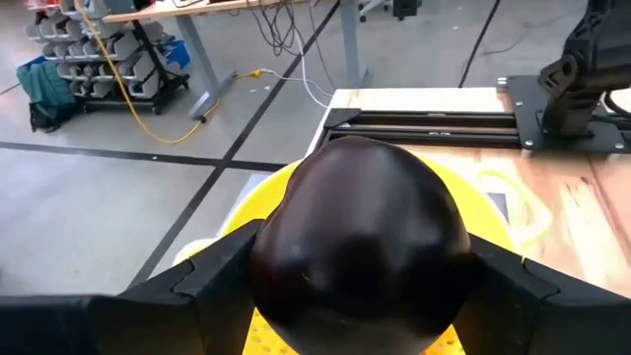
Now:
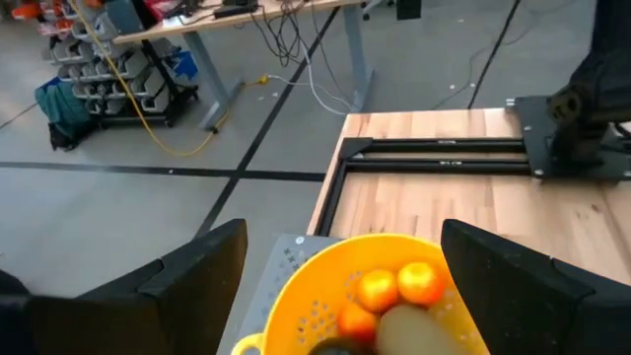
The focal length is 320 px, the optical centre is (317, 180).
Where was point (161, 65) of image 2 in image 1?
[152, 51]
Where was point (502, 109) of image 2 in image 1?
[493, 88]
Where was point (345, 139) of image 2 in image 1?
[333, 109]
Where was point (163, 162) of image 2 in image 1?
[147, 148]
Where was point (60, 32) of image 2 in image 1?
[48, 7]
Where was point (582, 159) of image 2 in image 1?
[573, 131]
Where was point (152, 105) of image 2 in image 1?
[140, 90]
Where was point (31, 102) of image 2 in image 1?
[13, 82]
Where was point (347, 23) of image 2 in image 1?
[343, 19]
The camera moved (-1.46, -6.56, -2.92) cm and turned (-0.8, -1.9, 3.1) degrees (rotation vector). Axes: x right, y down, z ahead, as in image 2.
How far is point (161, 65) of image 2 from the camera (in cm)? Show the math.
In image 1: (152, 51)
Lens distortion: small
With the camera's turn undone = (152, 51) rotated by (0.8, 1.9, -3.1) degrees = (158, 57)
Parallax in y = 57 − 65 = -8 px, too small to triangulate
Depth ≈ 261.5 cm
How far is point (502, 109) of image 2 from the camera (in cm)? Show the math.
In image 1: (493, 88)
Lens distortion: small
With the camera's turn undone = (493, 88) rotated by (0.8, 1.9, -3.1) degrees = (502, 71)
Parallax in y = 71 − 109 = -38 px
Pixels from centre = 71 − 180 = -109 px
Depth = (focal length × move down − pixels from centre × move ahead) / parallax = (320 × (-6.56) − (-109) × (-2.92)) / (-38) = (-2099.2 − 318.28) / (-38) = -2417.48 / (-38) = 63.6 cm
